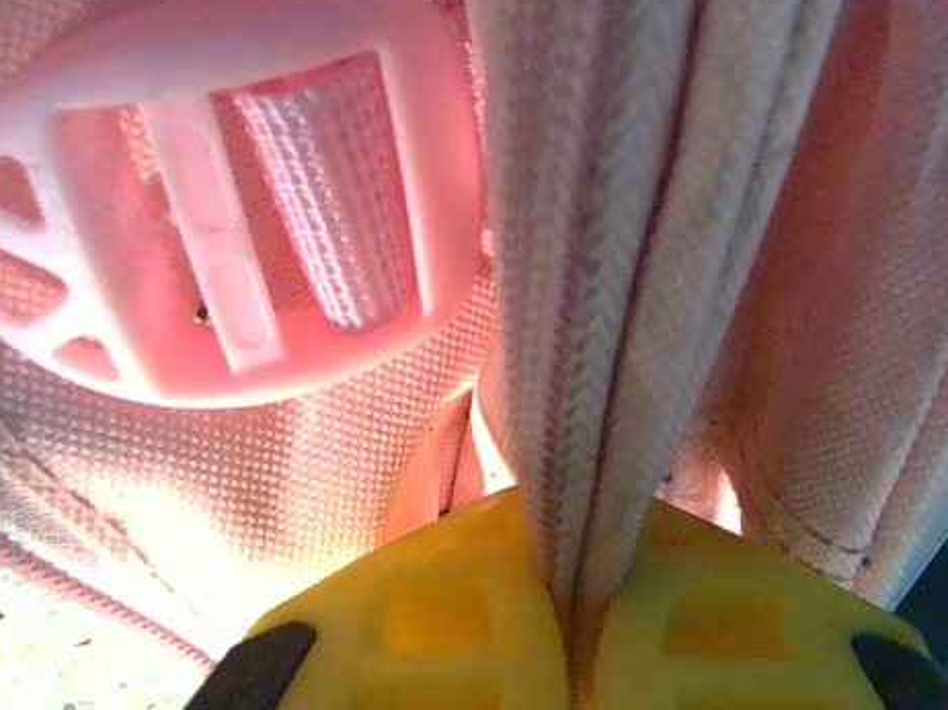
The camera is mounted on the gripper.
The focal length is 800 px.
In standard image coordinates, is the x value of the pink plastic buckle less than half the image width?
Yes
If the pink plastic buckle slid sideways at a constant speed, which way, left or right, would get it out of the photo sooner?
Left
